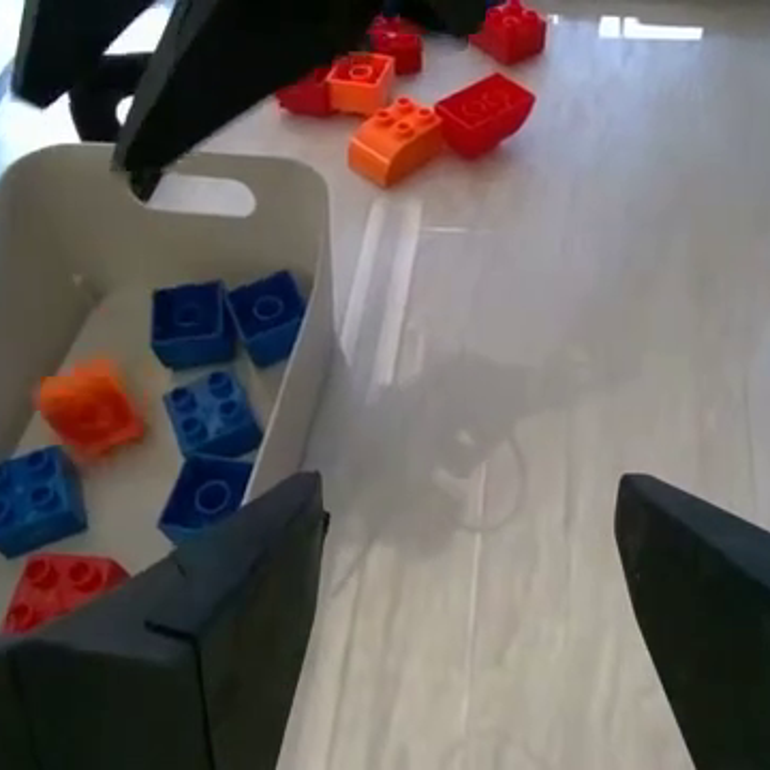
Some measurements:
Need the red block at column 484, row 114's length. Answer in inches. Just the number.
2
Tell me: the red block at column 484, row 114 or the small blue brick at column 33, row 514, which is nearer the camera?
small blue brick
Exceeds 1 inch in width: the orange brick at column 398, row 140? Reply YES or NO.
YES
The length of the orange brick at column 398, row 140 is what? Answer in inches. Just the number.
2
